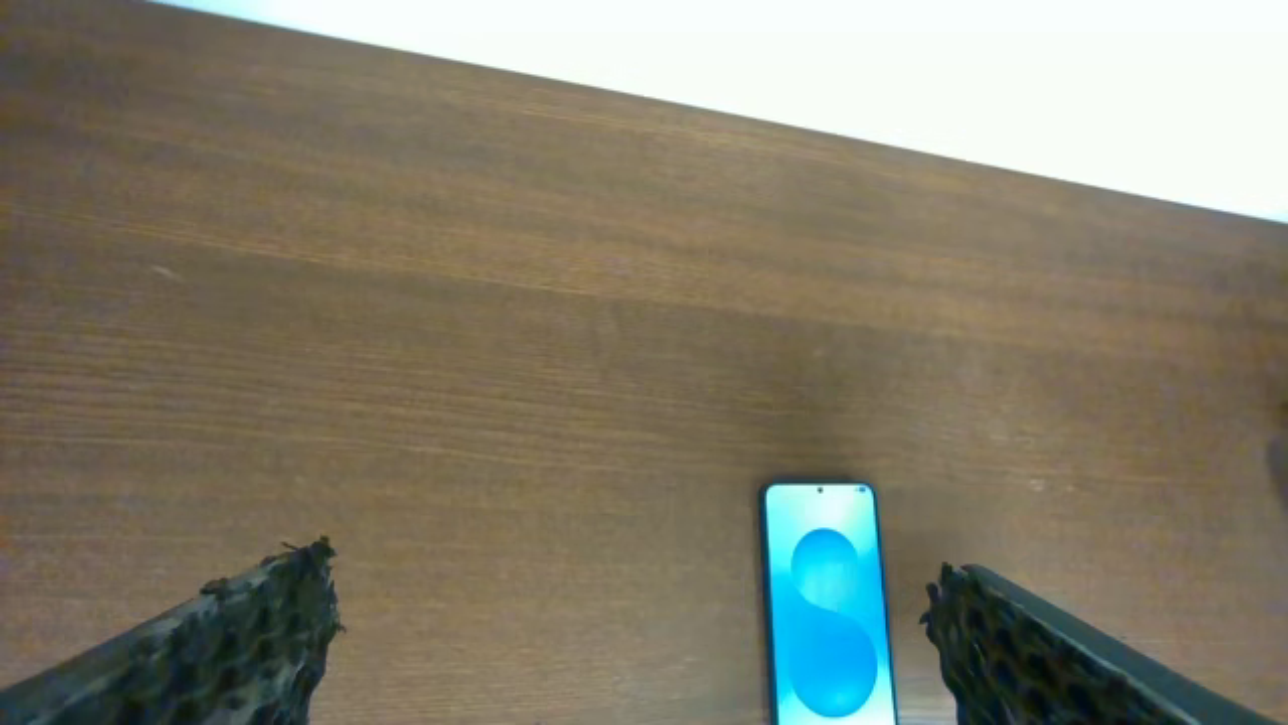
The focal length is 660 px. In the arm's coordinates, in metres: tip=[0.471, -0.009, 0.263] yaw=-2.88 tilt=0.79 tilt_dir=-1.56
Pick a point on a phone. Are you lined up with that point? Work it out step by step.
Phone: pixel (820, 534)
Where the gripper would land if lowered straight down: (518, 572)
Error right in the picture ≈ 0.175 m
Error up in the picture ≈ 0.023 m
Picture right, in the arm's axes = (cos(yaw), sin(yaw)) = (cos(-2.88), sin(-2.88)) = (-0.966, -0.259)
Picture up, in the arm's axes = (-sin(yaw), cos(yaw)) = (0.259, -0.966)
Move = error right * picture right + error up * picture up = 0.175 * (-0.966, -0.259) + 0.023 * (0.259, -0.966) = (-0.163, -0.068) m
Goal = tip + move = (0.471, -0.009) + (-0.163, -0.068) = (0.308, -0.077) m
Distance to move = sqrt((-0.163)^2 + (-0.068)^2) = 0.177 m
Lined up (within 0.02 m)? 0.177 >= 0.02, so no
